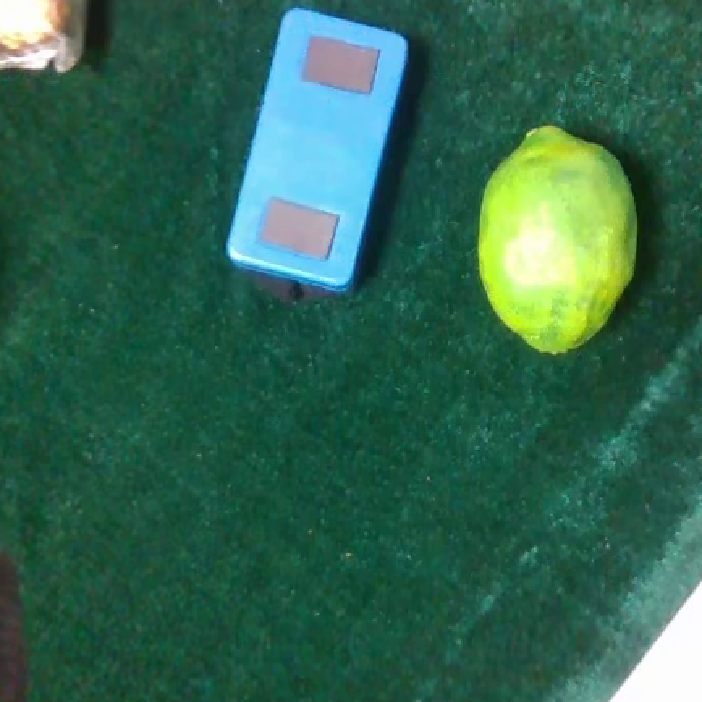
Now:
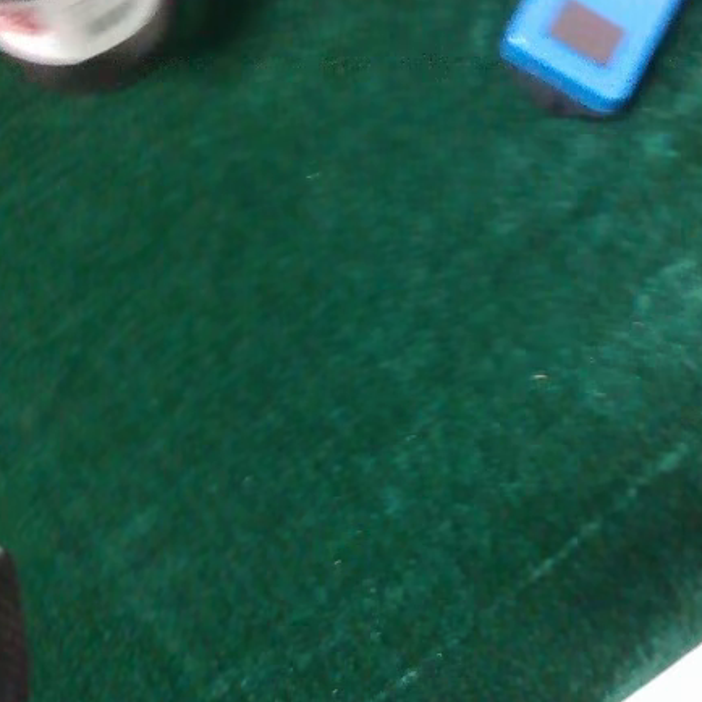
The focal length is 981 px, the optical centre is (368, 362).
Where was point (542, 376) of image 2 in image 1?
[350, 554]
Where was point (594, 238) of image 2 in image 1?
[367, 408]
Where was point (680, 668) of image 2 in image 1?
out of view
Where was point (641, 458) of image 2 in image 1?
[460, 606]
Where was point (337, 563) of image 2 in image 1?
out of view
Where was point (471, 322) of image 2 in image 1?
[272, 520]
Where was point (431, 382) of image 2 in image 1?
[248, 588]
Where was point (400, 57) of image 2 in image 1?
[141, 283]
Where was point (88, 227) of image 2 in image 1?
out of view
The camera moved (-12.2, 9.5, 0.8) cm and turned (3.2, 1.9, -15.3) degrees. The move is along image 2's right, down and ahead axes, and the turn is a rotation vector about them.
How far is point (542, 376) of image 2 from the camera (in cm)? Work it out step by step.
Match in image 1: (350, 554)
Lens distortion: small
Corrected for the turn = (350, 554) rotated by (-3.2, -1.9, 15.3) degrees = (259, 595)
Shift in x = 259 - 542 = -283 px
Pixels from centre = 259 - 368 = -109 px
Depth = (focal length · move right - pixels from centre · move ahead) / shift = (981 · (-12.2) - (-109) · 0.8) / (-283) = (-11968.2 - (-87.2)) / (-283) = -11881 / (-283) = 42.0 cm
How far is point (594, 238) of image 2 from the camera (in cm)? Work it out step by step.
Match in image 1: (367, 408)
Lens distortion: small
Corrected for the turn = (367, 408) rotated by (-3.2, -1.9, 15.3) degrees = (315, 456)
Shift in x = 315 - 594 = -279 px
Pixels from centre = 315 - 368 = -53 px
Depth = (focal length · move right - pixels from centre · move ahead) / shift = (981 · (-12.2) - (-53) · 0.8) / (-279) = (-11968.2 - (-42.4)) / (-279) = -11925.8 / (-279) = 42.7 cm
